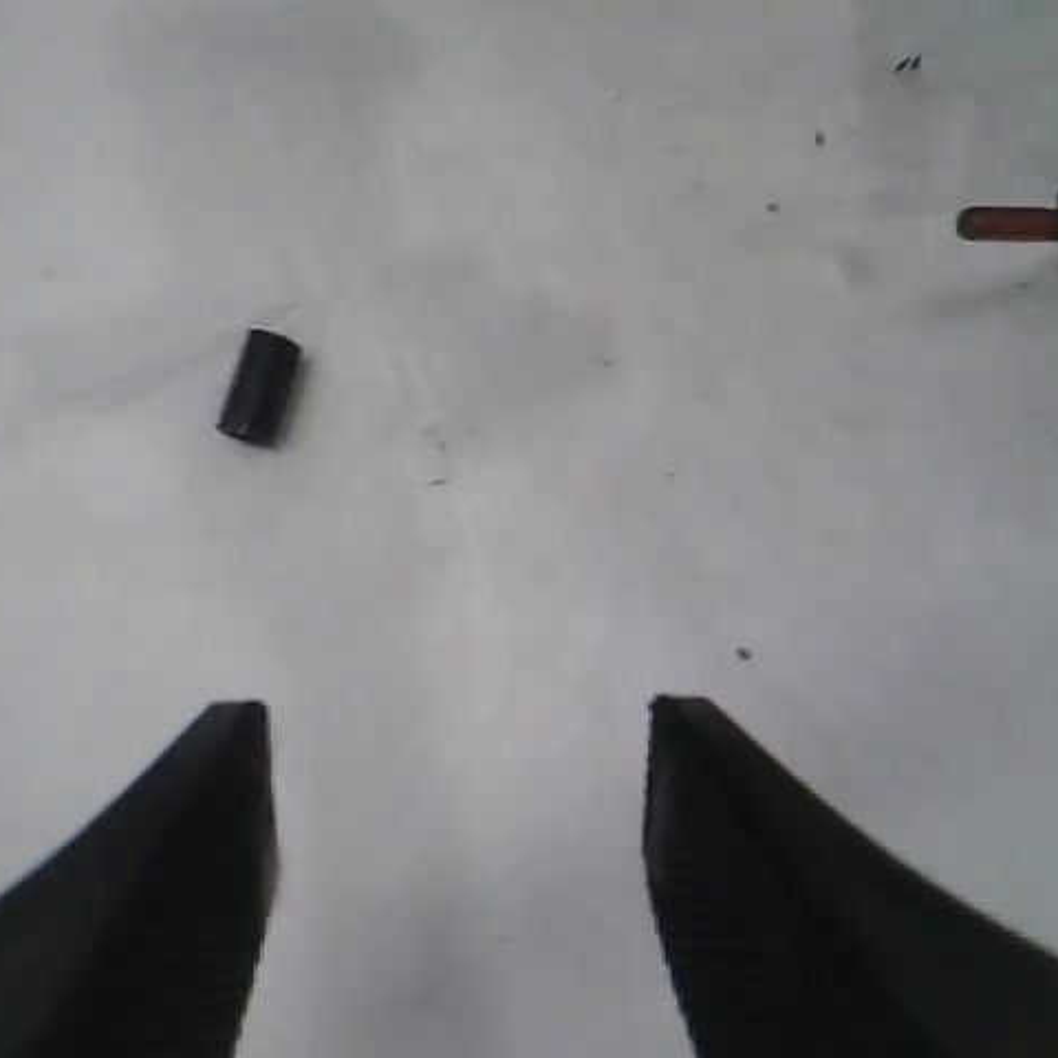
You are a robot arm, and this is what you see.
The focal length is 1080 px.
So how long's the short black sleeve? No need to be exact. 35 mm
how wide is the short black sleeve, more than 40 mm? no
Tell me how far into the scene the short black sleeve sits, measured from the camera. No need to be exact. 338 mm
